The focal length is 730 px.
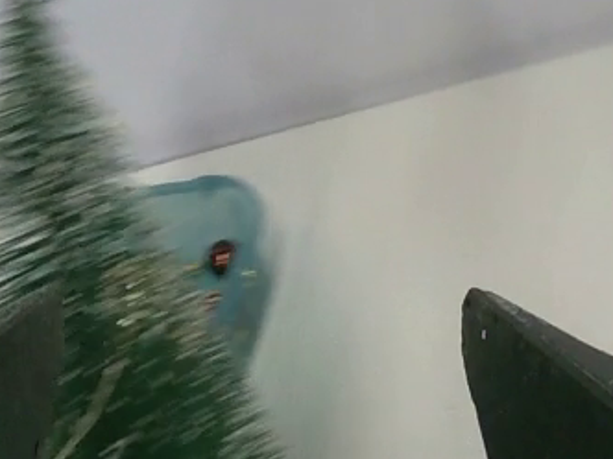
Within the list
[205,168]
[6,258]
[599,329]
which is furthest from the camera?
[205,168]

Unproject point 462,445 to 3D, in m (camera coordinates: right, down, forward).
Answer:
(0.100, 0.139, 0.470)

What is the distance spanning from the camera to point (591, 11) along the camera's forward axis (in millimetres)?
646

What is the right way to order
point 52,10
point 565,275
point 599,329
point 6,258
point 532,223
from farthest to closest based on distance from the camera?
point 52,10, point 532,223, point 565,275, point 599,329, point 6,258

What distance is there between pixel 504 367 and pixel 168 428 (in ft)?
0.413

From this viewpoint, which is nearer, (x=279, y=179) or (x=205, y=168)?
(x=279, y=179)

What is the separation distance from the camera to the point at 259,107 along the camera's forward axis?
78.7 centimetres

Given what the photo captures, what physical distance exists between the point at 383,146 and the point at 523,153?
13.5 centimetres

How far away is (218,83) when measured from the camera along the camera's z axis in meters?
0.768

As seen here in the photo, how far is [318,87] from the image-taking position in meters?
0.755

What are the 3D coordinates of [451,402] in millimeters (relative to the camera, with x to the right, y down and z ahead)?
(97, 117, 492)

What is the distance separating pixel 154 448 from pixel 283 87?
58.6cm

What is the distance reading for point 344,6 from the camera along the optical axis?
675 mm

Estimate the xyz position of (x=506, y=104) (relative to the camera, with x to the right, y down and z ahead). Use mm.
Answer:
(177, -112, 652)

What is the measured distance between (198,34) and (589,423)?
2.234 feet

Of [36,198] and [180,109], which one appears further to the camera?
[180,109]

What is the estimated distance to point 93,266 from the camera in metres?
0.204

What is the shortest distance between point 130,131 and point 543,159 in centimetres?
47.5

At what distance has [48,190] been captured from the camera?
0.649 feet

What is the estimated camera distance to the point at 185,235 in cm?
67.0

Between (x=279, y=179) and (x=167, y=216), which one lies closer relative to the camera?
(x=167, y=216)

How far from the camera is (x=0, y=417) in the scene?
113 millimetres

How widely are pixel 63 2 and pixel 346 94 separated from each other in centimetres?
30.2
